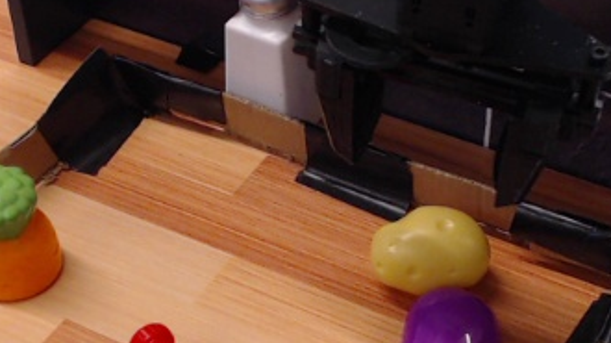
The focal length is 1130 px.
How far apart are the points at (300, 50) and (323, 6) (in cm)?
2.6
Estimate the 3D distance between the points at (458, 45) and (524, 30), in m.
0.022
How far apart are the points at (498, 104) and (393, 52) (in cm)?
3.7
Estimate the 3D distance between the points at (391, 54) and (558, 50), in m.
0.054
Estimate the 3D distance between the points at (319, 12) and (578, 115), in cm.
8.7
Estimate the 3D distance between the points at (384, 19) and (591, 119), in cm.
7.1
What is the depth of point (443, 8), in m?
0.321
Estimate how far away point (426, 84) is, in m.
0.359
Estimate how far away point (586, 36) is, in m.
0.336
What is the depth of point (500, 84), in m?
0.349
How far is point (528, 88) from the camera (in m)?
0.349
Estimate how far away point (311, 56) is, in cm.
36.7
